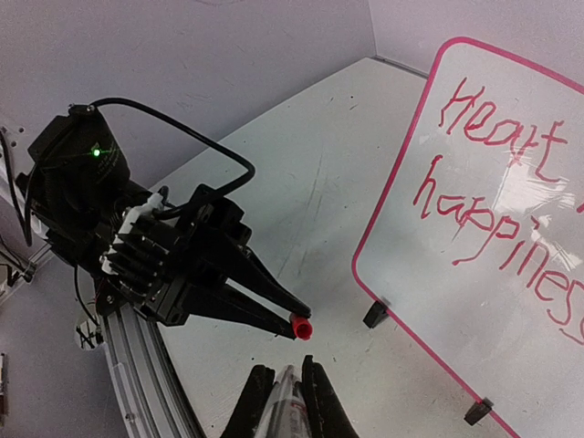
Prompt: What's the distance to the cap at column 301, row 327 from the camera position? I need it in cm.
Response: Approx. 19.0 cm.

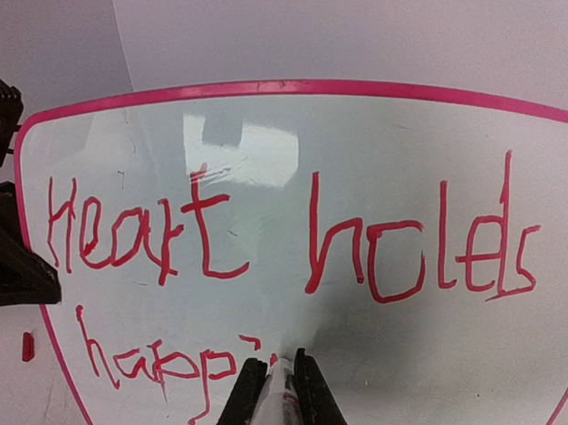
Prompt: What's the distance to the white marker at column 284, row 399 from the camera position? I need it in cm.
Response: Approx. 7.1 cm.

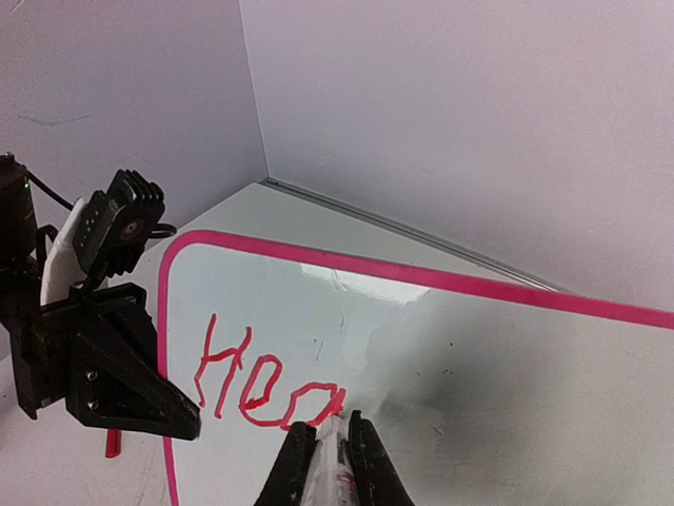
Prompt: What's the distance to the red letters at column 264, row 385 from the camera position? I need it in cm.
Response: Approx. 14.7 cm.

